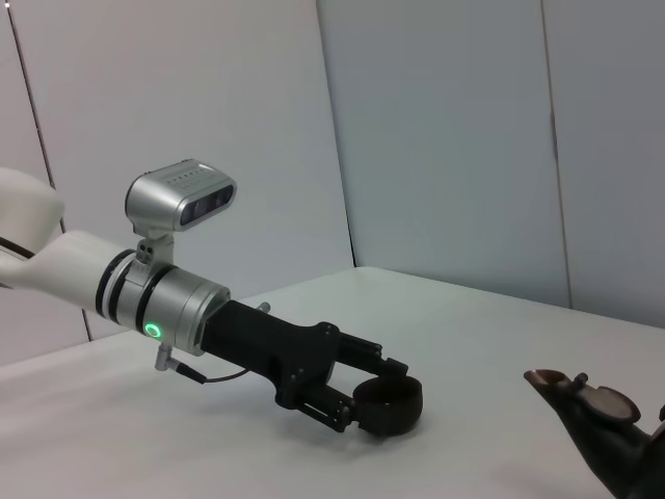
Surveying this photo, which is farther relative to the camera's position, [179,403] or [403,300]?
[403,300]

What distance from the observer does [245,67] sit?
86.8 cm

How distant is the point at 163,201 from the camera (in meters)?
0.421

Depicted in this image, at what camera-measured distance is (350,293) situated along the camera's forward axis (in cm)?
84.6

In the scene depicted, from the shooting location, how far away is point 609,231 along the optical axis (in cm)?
61.4

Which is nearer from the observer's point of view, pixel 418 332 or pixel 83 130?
pixel 418 332

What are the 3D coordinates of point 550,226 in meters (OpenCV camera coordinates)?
(0.224, -0.027, 0.672)

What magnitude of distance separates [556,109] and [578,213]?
0.348ft

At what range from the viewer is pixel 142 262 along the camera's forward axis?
0.460 metres

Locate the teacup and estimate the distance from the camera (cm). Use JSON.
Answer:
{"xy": [386, 403], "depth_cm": 43.9}

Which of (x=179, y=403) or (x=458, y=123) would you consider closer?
(x=179, y=403)

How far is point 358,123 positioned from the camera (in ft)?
2.959

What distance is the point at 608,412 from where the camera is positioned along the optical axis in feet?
0.877

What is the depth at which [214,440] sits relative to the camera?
48.3 centimetres

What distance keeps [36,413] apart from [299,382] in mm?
310

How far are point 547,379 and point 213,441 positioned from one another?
0.291 m

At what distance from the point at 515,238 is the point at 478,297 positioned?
82 mm

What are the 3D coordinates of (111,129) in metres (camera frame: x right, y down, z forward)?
(-0.283, -0.151, 0.788)
